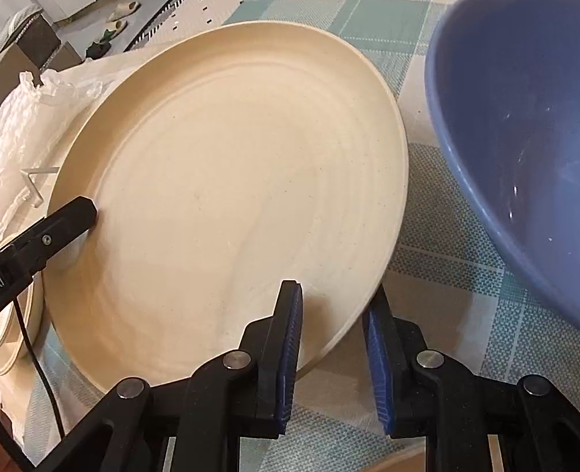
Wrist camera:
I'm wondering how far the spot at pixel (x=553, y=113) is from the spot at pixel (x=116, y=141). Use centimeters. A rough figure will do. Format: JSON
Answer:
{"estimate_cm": 23}
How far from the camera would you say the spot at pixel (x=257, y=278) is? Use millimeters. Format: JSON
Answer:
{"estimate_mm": 143}
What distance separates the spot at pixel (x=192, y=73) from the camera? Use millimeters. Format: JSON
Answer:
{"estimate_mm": 161}
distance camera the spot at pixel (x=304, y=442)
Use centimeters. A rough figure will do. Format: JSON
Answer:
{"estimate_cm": 15}
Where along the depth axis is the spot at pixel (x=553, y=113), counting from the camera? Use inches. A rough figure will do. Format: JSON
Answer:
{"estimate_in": 5}
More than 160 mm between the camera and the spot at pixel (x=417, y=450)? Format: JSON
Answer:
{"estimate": false}
